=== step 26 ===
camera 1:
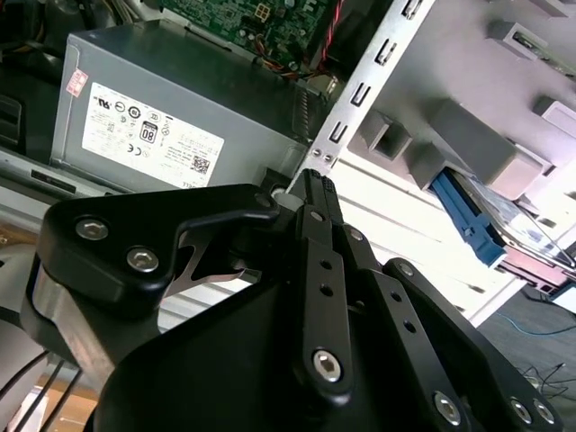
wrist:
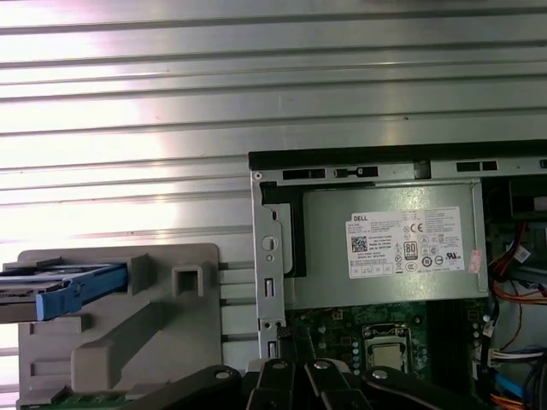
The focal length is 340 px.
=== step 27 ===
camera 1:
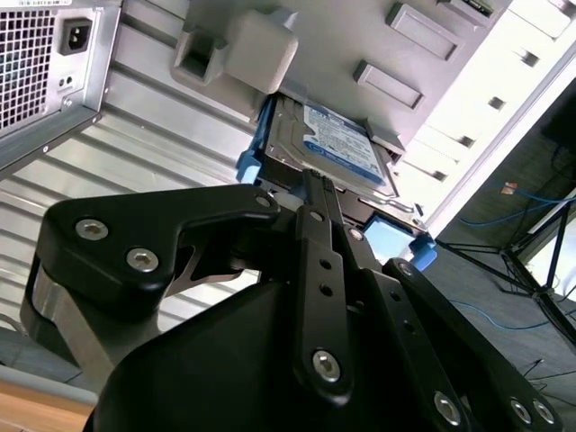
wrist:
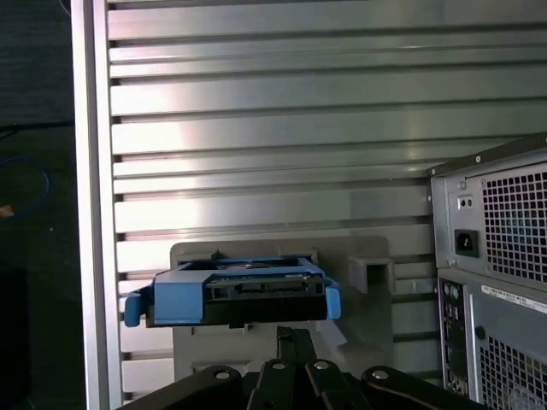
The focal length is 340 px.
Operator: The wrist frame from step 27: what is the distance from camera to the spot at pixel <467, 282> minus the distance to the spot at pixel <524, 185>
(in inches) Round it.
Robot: Roughly 2 in.
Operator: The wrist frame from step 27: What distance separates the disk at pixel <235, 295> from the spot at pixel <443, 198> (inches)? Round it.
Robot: Roughly 10 in.
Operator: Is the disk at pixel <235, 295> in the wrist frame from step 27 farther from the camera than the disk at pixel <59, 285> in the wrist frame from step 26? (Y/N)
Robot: N.
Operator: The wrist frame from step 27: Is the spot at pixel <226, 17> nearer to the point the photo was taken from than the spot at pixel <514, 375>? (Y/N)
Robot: N.
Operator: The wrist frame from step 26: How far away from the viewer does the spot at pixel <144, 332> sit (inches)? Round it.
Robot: Roughly 12 in.
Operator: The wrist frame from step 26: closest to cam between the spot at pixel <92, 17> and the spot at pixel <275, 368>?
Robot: The spot at pixel <275, 368>.
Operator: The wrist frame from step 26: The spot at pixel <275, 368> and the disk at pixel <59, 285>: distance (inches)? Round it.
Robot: Roughly 8 in.
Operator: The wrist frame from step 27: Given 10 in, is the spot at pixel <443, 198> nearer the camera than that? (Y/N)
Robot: N.
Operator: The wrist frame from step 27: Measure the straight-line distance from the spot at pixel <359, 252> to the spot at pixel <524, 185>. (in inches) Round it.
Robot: Roughly 6 in.
